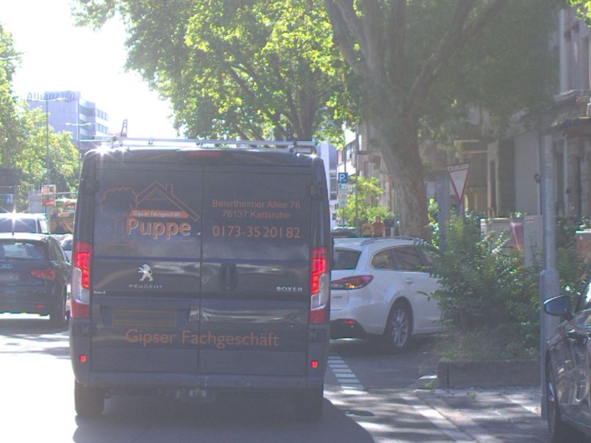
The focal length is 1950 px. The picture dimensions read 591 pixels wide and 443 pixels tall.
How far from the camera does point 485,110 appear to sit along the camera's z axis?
39160 mm

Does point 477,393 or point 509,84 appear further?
point 509,84

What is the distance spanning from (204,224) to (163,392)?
1291mm

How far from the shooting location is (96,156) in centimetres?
1459

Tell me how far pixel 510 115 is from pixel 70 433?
2557 centimetres

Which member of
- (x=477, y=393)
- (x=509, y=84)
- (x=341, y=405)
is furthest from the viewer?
(x=509, y=84)

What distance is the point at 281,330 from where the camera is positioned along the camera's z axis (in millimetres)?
14613

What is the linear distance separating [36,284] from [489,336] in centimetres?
1023

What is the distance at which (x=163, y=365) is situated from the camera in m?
14.6

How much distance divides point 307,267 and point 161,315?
1164 millimetres

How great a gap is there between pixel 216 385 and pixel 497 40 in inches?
1006

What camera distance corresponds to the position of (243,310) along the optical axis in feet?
48.1

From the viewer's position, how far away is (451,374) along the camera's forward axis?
20.3 m

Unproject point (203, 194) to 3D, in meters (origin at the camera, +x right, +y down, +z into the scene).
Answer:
(-0.69, -0.20, 14.64)

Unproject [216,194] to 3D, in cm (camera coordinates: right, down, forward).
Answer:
(-60, -20, 1466)

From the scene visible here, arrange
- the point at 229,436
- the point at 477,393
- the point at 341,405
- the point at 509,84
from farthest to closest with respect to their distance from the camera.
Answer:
the point at 509,84, the point at 477,393, the point at 341,405, the point at 229,436

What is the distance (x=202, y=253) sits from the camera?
14.6 meters

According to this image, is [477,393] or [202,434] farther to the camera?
[477,393]

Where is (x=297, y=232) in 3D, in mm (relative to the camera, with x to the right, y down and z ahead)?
(11, 83, 14703)

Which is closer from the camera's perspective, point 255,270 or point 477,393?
point 255,270

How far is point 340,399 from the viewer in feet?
59.3

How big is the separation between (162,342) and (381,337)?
10000mm

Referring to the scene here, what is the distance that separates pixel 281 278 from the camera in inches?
576
